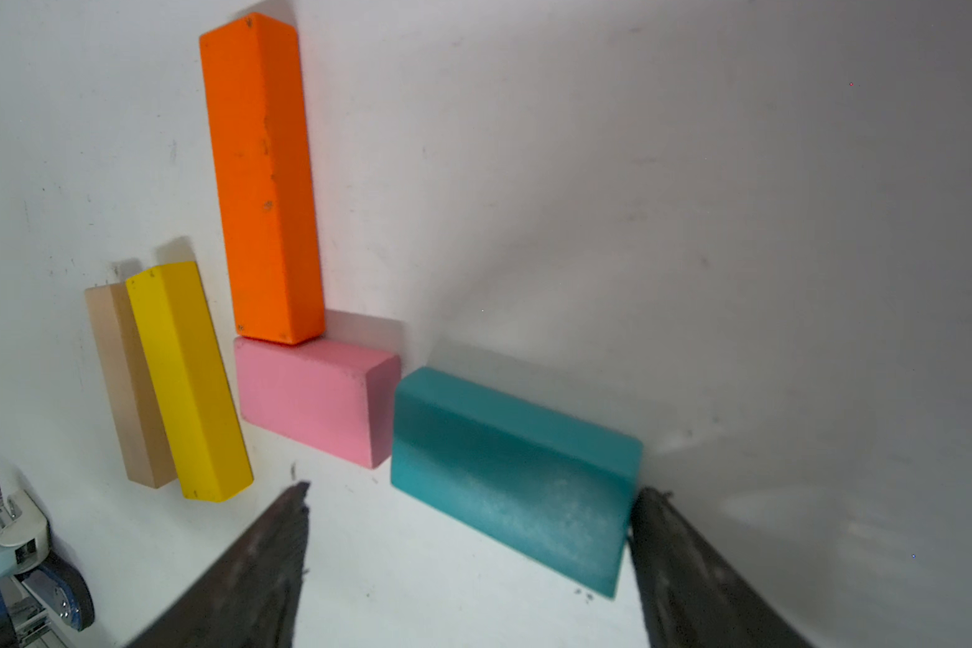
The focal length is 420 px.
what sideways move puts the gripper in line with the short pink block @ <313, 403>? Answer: Left 4.7 cm
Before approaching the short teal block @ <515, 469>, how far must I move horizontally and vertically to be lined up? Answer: Right 0.7 cm, up 1.2 cm
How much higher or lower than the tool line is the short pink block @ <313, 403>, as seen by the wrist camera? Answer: Up 0.2 cm
